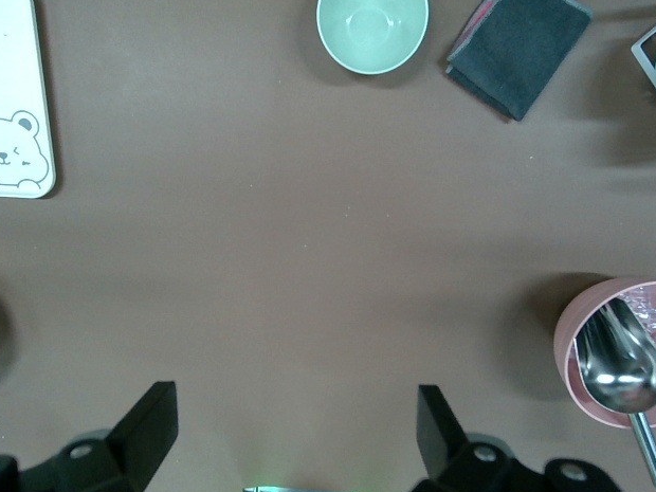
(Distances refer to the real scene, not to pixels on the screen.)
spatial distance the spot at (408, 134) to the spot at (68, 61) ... 436 millimeters.
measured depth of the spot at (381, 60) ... 476 millimeters.
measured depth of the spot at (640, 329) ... 511 millimeters.
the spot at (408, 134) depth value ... 517 millimeters.
